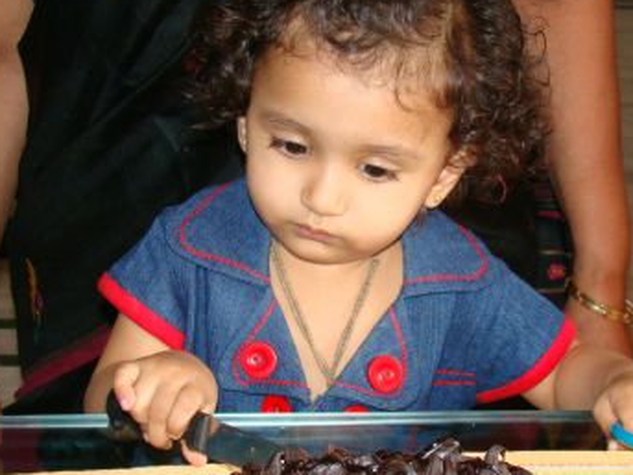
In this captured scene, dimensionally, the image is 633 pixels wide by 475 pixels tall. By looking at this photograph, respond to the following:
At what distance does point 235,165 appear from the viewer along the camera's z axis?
4.27 ft

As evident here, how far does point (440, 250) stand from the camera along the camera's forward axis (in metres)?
1.20

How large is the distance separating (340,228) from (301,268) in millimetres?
161

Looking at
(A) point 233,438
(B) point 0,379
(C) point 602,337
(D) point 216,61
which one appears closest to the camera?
(A) point 233,438

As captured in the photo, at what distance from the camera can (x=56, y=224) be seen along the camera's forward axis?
1.34 meters

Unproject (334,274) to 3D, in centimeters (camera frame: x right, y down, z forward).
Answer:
(2, 3, 118)

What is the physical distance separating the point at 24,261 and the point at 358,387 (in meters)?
0.41

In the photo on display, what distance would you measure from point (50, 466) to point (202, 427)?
0.33ft

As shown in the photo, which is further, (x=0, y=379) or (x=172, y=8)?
(x=0, y=379)

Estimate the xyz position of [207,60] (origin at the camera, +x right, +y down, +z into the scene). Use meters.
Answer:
(-0.09, -0.15, 1.21)

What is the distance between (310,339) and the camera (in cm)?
117

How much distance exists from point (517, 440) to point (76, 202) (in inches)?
21.2

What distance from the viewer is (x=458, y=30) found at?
1.08 meters

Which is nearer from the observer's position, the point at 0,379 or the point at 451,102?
the point at 451,102

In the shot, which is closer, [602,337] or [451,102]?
[451,102]

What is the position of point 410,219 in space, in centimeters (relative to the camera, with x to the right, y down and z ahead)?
(7, -1, 106)

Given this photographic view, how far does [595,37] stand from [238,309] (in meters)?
0.48

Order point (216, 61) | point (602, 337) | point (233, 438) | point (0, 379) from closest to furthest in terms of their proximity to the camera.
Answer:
point (233, 438), point (216, 61), point (602, 337), point (0, 379)

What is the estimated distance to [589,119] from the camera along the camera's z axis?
1.39 metres

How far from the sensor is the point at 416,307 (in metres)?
1.18

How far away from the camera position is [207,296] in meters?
1.17

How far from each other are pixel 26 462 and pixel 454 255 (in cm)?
44

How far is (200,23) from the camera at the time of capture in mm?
1240
